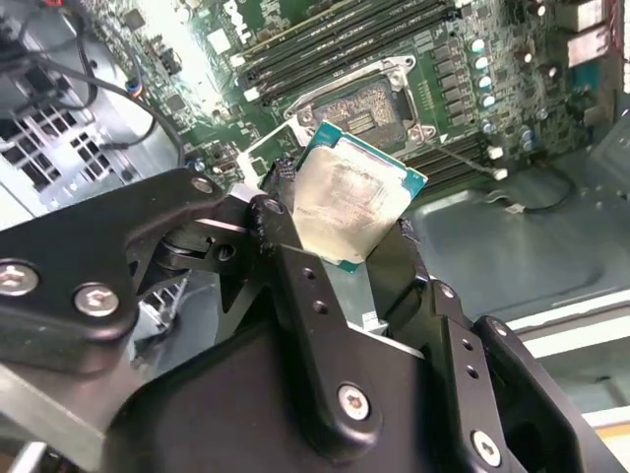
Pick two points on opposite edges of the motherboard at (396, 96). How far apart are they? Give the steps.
Real span ≈ 32.9 cm
Opposite edges: (146, 96), (612, 96)
Apparent span = 612 - 146 = 466 px
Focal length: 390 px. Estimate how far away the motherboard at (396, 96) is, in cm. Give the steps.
Depth = focal length × real span / apparent span = 390 × 32.9 / 466 = 27.5 cm
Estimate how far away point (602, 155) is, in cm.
25.2
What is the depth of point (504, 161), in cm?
30.0
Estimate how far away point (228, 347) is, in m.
0.069
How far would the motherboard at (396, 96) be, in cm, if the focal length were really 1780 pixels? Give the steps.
Depth = focal length × real span / apparent span = 1780 × 32.9 / 466 = 125.7 cm
